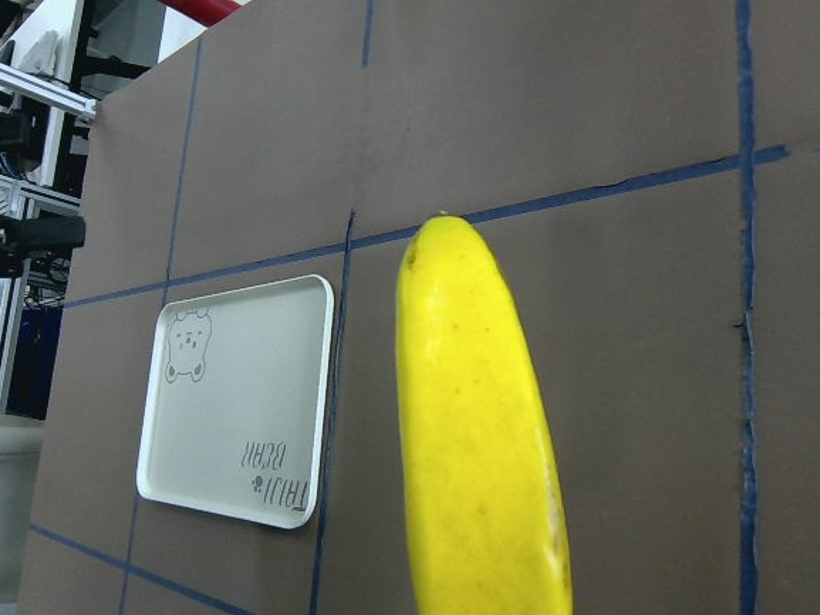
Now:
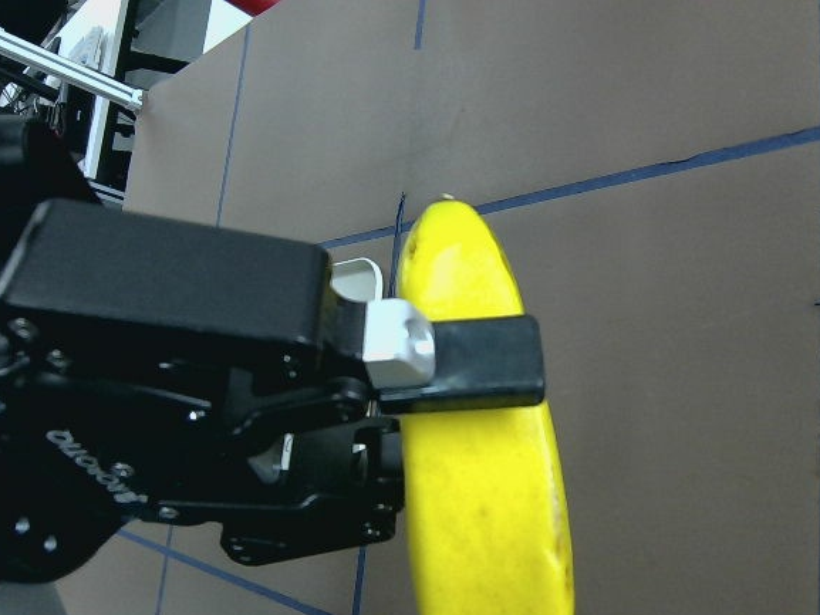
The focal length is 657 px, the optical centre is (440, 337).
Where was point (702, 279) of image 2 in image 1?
[632, 300]
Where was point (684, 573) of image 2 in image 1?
[617, 584]
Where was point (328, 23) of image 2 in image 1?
[279, 38]
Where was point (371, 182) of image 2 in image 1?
[322, 199]
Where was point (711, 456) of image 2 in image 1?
[641, 471]
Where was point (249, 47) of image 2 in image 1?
[202, 59]
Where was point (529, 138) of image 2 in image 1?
[471, 159]
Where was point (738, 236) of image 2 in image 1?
[664, 259]
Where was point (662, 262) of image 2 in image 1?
[596, 283]
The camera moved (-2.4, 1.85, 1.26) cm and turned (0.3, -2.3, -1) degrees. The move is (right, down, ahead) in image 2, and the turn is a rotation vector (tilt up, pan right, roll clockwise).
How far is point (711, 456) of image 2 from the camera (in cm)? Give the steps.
In image 1: (641, 471)
Lens distortion: small
Without the rotation = (641, 471) rotated by (-0.3, 2.3, 1) degrees = (668, 480)
Disparity in x = 668 - 711 = -43 px
Pixels from centre = 668 - 440 = 228 px
Depth = (focal length * move right - pixels from centre * move ahead) / disparity = (657 * (-2.4) - 228 * 1.26) / (-43) = (-1576.8 - 287.28) / (-43) = -1864.08 / (-43) = 43.4 cm
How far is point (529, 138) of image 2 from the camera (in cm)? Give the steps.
In image 1: (471, 159)
Lens distortion: small
Without the rotation = (471, 159) rotated by (-0.3, 2.3, 1) degrees = (501, 163)
Disparity in x = 501 - 529 = -28 px
Pixels from centre = 501 - 440 = 61 px
Depth = (focal length * move right - pixels from centre * move ahead) / disparity = (657 * (-2.4) - 61 * 1.26) / (-28) = (-1576.8 - 76.86) / (-28) = -1653.66 / (-28) = 59.1 cm
